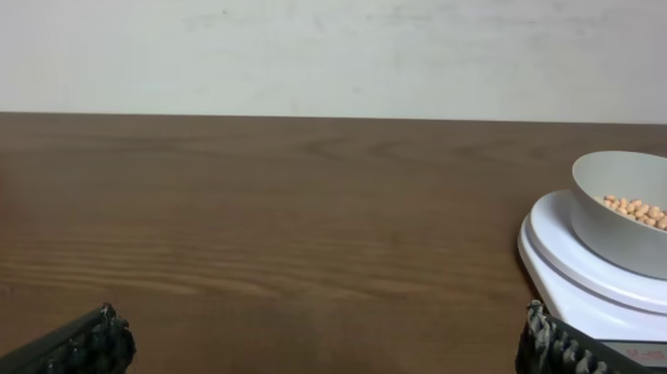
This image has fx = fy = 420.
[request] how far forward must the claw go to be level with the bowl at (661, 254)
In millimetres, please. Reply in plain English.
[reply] In the pointing direction, the distance still to close between the jaws and the bowl at (661, 254) is 151 mm.
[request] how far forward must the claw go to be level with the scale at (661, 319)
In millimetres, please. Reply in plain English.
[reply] In the pointing direction, the distance still to close between the jaws and the scale at (661, 319) is 139 mm.
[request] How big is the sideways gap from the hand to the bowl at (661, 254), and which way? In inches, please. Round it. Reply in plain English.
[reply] To be in line with the bowl at (661, 254), the fingertips should slide 9 in right.
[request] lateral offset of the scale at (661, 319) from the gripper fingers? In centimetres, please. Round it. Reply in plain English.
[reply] The lateral move that lines the hand up with the scale at (661, 319) is 22 cm right.
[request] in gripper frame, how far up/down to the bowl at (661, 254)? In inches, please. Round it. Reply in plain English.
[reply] In the tool frame, the vertical correction needed to align with the bowl at (661, 254) is 3 in down.
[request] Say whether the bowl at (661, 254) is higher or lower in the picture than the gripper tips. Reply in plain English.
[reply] The bowl at (661, 254) is higher in the picture.
